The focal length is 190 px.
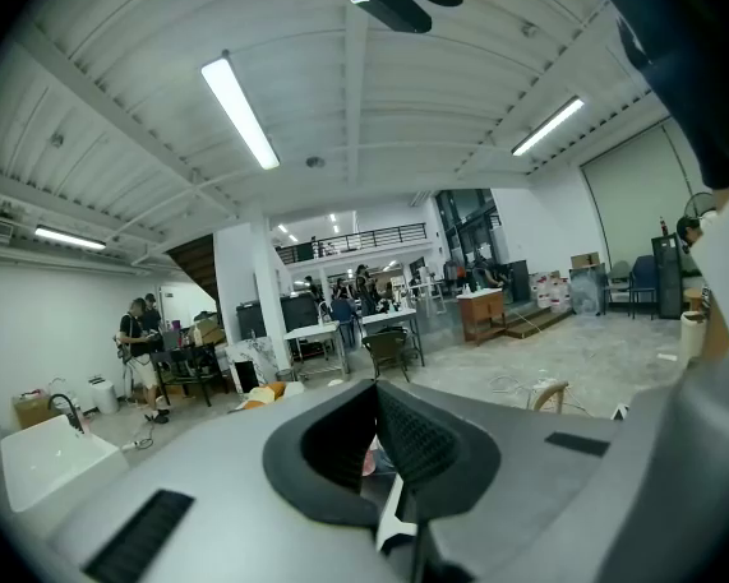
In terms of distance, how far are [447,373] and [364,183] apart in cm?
308.2

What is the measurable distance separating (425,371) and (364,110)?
10.505ft

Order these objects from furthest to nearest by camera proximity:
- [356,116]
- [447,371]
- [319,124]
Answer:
[447,371] > [319,124] > [356,116]

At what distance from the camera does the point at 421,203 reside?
14.680 feet

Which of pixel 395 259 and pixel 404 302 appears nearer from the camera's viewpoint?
pixel 404 302

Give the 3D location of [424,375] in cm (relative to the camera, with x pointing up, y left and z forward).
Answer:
(-109.3, -76.2, 230.9)

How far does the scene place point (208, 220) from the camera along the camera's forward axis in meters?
2.673

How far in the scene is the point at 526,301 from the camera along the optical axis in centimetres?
334.6

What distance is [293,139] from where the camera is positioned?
1.787 meters

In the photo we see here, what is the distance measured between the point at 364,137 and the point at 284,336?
288.5cm

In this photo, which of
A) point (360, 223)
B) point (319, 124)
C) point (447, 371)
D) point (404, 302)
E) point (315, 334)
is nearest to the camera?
point (319, 124)

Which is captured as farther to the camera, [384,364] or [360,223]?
[360,223]

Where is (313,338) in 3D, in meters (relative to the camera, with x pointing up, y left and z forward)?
(-0.646, 0.699, 2.574)

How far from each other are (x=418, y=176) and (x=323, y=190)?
1.630 m

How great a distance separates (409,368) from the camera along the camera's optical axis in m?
2.655

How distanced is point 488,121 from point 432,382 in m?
3.430

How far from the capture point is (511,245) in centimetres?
440.4

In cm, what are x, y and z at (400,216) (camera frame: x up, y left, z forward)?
(182.3, -85.1, 441.2)

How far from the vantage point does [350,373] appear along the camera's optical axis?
2.921 meters

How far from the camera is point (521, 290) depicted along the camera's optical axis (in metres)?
3.607

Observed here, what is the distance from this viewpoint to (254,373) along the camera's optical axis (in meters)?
2.289

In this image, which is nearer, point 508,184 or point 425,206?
point 508,184

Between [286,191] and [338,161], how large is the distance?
3.350ft
